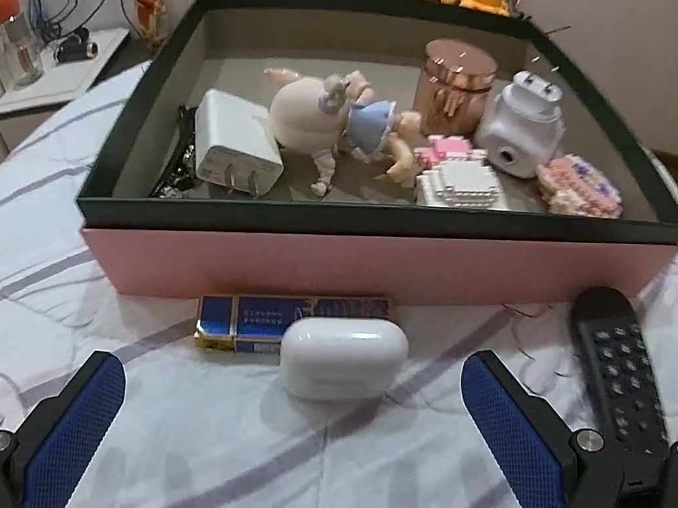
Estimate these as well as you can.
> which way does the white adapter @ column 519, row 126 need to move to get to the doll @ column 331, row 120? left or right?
Left.
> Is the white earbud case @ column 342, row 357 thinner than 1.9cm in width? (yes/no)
No.
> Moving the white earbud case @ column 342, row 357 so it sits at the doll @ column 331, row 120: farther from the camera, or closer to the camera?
Farther.
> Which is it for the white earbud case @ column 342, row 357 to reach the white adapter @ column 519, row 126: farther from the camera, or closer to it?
Farther.
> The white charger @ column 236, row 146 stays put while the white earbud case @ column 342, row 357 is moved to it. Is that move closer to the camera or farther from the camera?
Farther.
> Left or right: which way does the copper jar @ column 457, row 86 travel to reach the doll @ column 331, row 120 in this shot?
Left.
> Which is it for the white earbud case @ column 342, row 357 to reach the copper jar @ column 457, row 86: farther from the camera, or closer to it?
Farther.
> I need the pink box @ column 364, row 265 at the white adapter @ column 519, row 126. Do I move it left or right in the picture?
Right.
